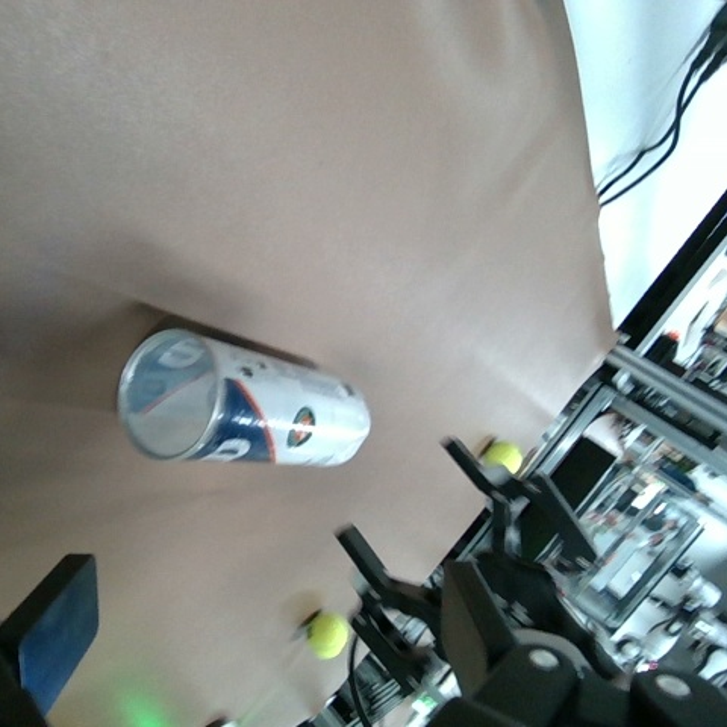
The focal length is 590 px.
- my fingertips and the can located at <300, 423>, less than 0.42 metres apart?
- Yes
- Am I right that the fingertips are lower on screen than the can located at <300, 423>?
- Yes
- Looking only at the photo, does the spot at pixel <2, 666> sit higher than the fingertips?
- No
